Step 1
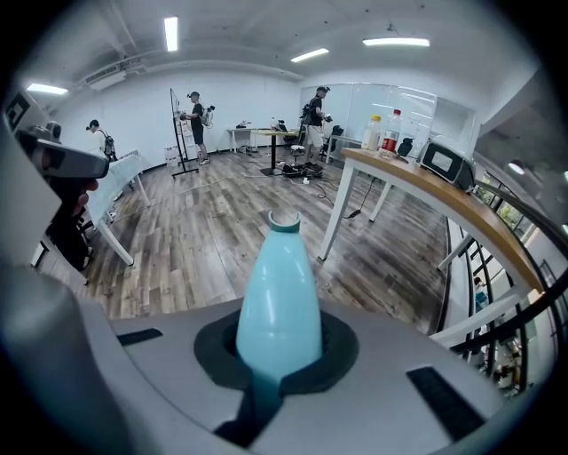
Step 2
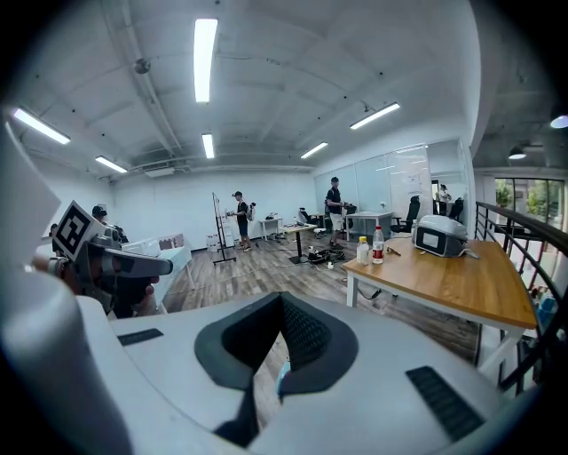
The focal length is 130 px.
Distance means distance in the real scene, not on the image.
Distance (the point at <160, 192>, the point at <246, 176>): 3.29 m
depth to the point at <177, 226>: 4.08 m
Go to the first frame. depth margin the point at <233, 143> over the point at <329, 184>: 1.57 m
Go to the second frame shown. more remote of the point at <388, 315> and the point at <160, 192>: the point at <160, 192>
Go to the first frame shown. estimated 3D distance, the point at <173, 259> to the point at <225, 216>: 0.65 m
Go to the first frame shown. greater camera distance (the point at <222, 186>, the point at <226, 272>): the point at <222, 186>
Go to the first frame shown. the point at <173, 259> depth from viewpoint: 0.91 m
